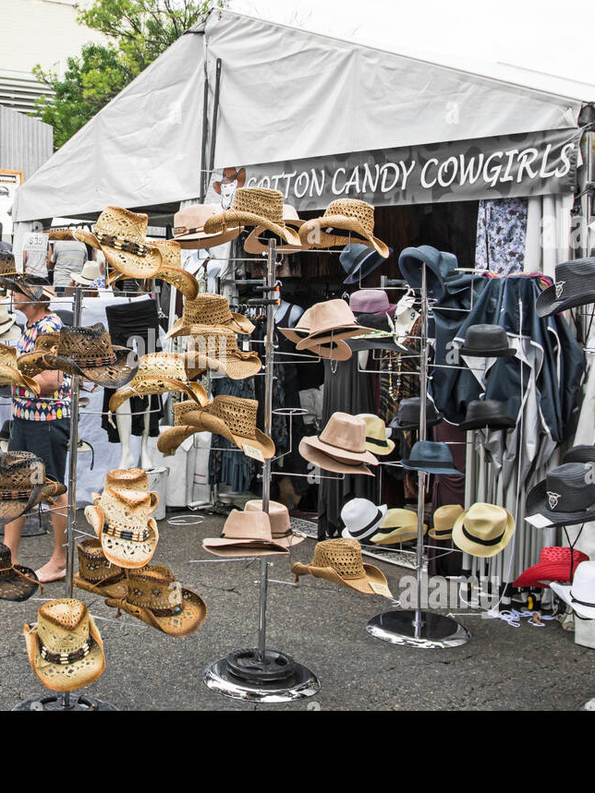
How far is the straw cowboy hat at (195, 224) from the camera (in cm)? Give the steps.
Opposite edges: (173, 232), (241, 228)
True size ≈ 34.3 cm
Size in the image = √((241 - 173)² + (232 - 228)²) = 68 px
Focal length ≈ 920 px
Depth = focal length × true size / size in the image = 920 × 34.3 / 68 = 464.1 cm
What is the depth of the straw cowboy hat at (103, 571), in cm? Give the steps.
Opposite edges: (98, 539), (98, 594)
True size ≈ 23.2 cm
Size in the image = 594 - 539 = 55 px
Depth = focal length × true size / size in the image = 920 × 23.2 / 55 = 388.1 cm
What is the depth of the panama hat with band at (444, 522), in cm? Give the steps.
Opposite edges: (454, 504), (436, 539)
True size ≈ 22.6 cm
Size in the image = √((454 - 436)² + (539 - 504)²) = 39 px
Depth = focal length × true size / size in the image = 920 × 22.6 / 39 = 533.1 cm
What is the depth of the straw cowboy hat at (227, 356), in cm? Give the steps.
Opposite edges: (184, 355), (260, 359)
True size ≈ 36.3 cm
Size in the image = √((260 - 184)² + (359 - 355)²) = 76 px
Depth = focal length × true size / size in the image = 920 × 36.3 / 76 = 439.4 cm
